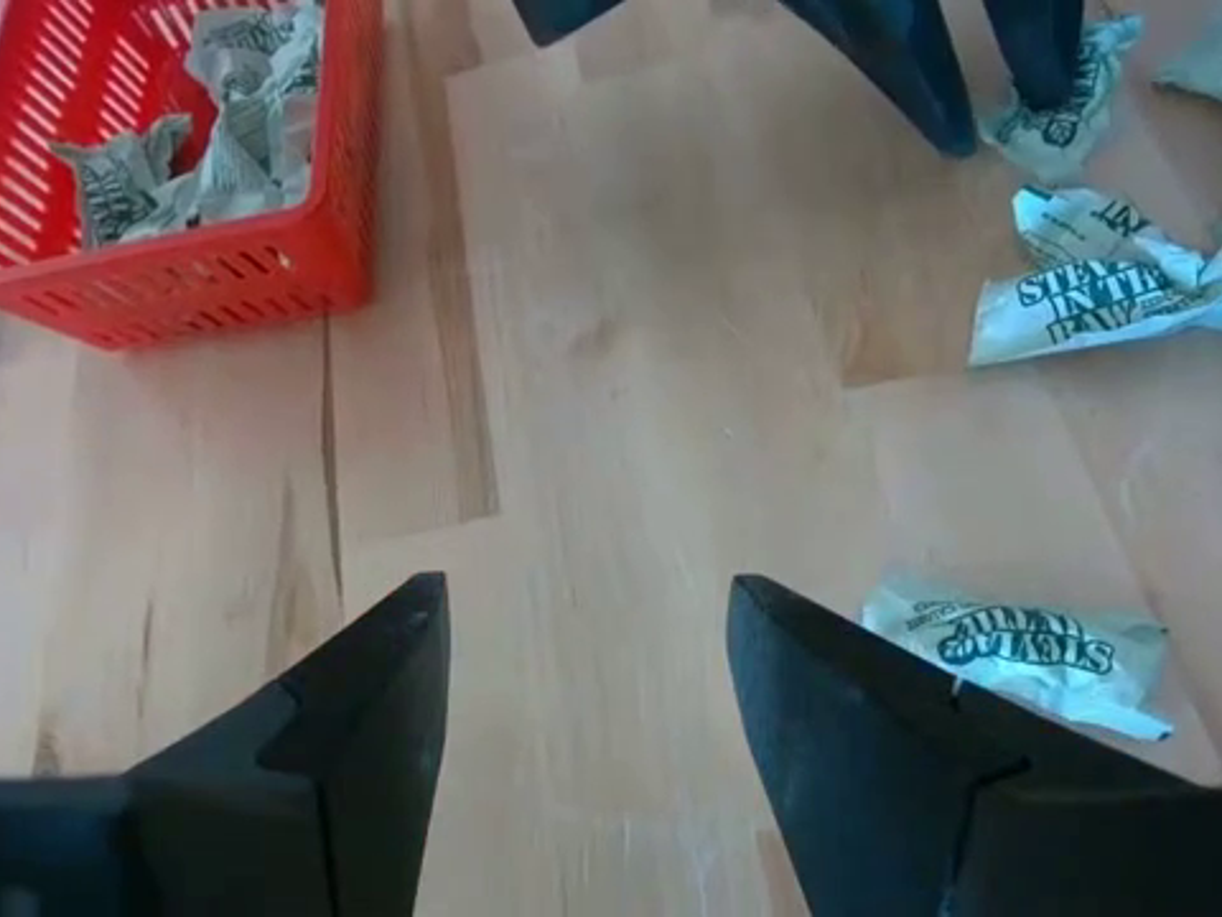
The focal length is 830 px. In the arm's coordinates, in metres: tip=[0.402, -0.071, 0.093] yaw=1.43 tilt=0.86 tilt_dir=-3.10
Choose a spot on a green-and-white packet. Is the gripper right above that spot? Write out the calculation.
Green-and-white packet: at (1065, 661)
Going straight down, the gripper lands at: (644, 728)
Error right in the image: about 0.082 m
Error up in the image: about 0.007 m
Image right, in the arm's axes = (cos(yaw), sin(yaw)) = (cos(1.43), sin(1.43)) = (0.140, 0.990)
Image up, in the arm's axes = (-sin(yaw), cos(yaw)) = (-0.990, 0.140)
Move = error right * image right + error up * image up = 0.082 * (0.140, 0.990) + 0.007 * (-0.990, 0.140) = (0.005, 0.082) m
New position = tip + move = (0.402, -0.071) + (0.005, 0.082) = (0.407, 0.011) m
Length of the move = sqrt(0.005^2 + 0.082^2) = 0.082 m
Lined up (within 0.02 m)? 0.082 >= 0.02, so no
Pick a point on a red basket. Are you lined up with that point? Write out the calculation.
Red basket: at (82, 75)
Going straight down, the gripper lands at: (644, 728)
Error right in the image: about -0.162 m
Error up in the image: about 0.204 m
Image right, in the arm's axes = (cos(yaw), sin(yaw)) = (cos(1.43), sin(1.43)) = (0.140, 0.990)
Image up, in the arm's axes = (-sin(yaw), cos(yaw)) = (-0.990, 0.140)
Move = error right * image right + error up * image up = -0.162 * (0.140, 0.990) + 0.204 * (-0.990, 0.140) = (-0.225, -0.132) m
New position = tip + move = (0.402, -0.071) + (-0.225, -0.132) = (0.177, -0.203) m
Length of the move = sqrt((-0.225)^2 + (-0.132)^2) = 0.261 m
Lined up (within 0.02 m)? 0.261 >= 0.02, so no
